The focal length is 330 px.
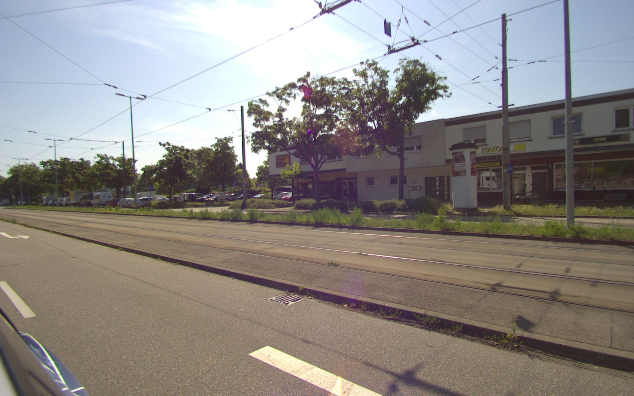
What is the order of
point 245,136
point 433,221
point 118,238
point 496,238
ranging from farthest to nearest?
1. point 245,136
2. point 118,238
3. point 433,221
4. point 496,238

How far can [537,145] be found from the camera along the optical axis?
23.2 meters

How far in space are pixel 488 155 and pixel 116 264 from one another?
25.5 metres

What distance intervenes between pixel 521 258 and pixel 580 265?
954 millimetres

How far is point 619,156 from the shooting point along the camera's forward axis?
21.9 m

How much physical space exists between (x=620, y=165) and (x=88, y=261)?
3405 centimetres

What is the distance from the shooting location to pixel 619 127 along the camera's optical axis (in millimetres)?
23437

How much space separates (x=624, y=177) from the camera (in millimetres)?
25255

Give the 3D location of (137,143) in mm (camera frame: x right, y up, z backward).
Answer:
(-13770, 4144, -26028)

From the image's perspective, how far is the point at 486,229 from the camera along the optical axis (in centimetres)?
974

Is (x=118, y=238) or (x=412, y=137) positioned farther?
(x=412, y=137)

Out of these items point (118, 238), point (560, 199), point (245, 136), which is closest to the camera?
point (118, 238)

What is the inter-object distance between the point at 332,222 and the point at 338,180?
2408 centimetres

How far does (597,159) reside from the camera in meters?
22.5

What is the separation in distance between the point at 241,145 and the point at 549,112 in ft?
87.4

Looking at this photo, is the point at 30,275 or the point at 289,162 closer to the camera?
the point at 30,275

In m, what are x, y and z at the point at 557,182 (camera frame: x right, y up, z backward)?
(17.95, 1.02, -24.08)

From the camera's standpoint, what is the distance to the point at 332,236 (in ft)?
36.1

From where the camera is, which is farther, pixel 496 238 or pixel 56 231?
pixel 56 231

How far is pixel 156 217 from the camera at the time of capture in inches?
936

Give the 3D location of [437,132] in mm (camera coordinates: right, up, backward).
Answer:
(10486, 5275, -27649)

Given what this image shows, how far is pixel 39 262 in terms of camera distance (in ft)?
27.5

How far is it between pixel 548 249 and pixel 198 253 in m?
8.60
